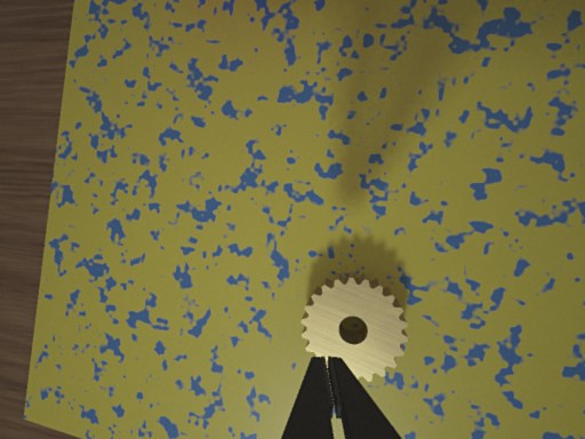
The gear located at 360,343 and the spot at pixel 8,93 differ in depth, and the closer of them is the gear located at 360,343.
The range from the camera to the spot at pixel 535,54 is 14 centimetres.
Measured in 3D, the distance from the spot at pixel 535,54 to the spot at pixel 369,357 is 15 centimetres.
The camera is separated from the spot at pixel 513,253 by 14 centimetres.
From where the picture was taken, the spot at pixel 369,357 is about 14 centimetres away.
